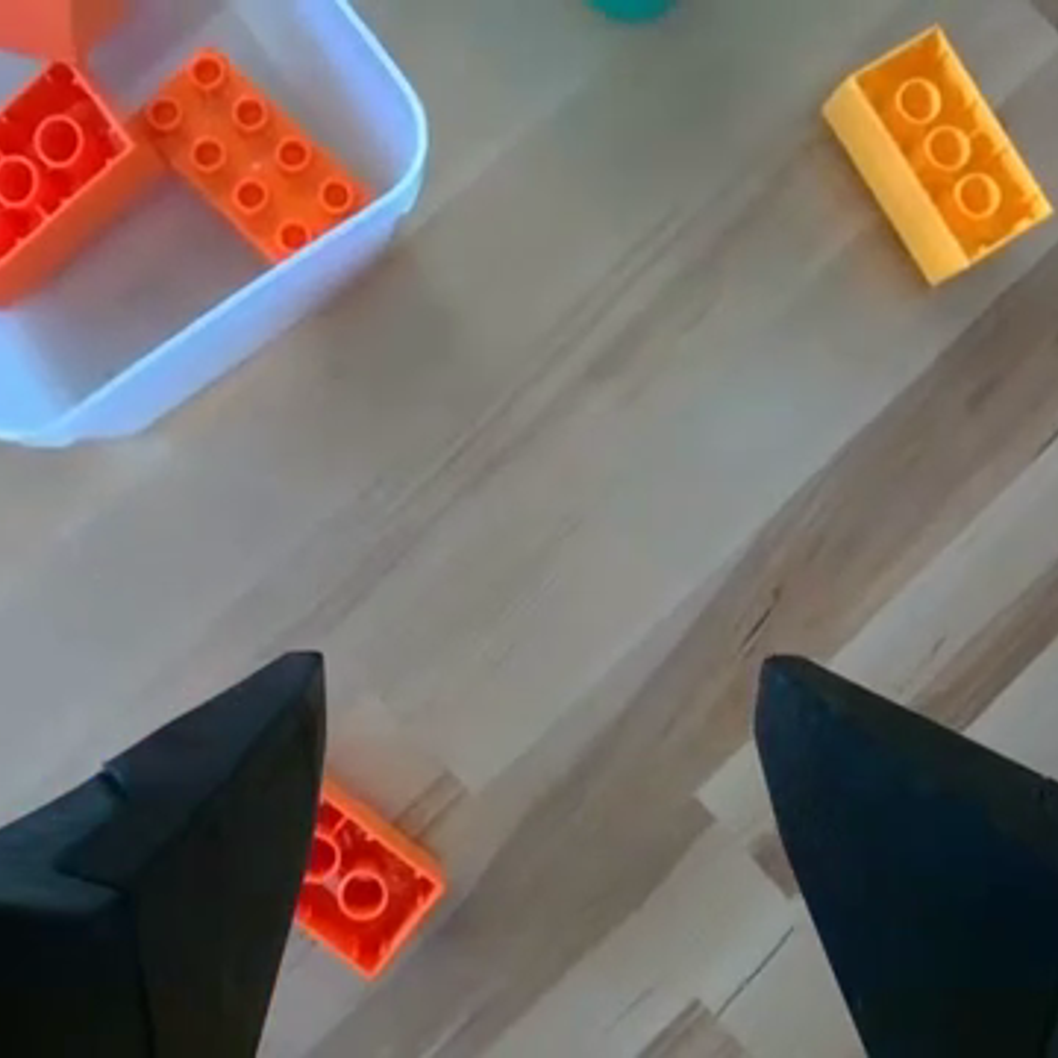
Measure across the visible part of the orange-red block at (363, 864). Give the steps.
Real size ≈ 3.6 cm
Edge pixels: (309, 936), (393, 826)
Size in the image = sqrt((393 - 309)^2 + (936 - 826)^2) = 138 px
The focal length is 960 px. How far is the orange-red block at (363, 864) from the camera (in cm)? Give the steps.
Distance from the camera = focal length * real size / size in the image = 960 * 3.6 / 138 = 25.0 cm
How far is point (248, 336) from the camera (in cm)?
25.1
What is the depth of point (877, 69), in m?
0.27
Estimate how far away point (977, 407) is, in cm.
29.1
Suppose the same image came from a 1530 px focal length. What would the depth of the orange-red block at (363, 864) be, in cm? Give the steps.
Distance from the camera = focal length * real size / size in the image = 1530 * 3.6 / 138 = 39.9 cm
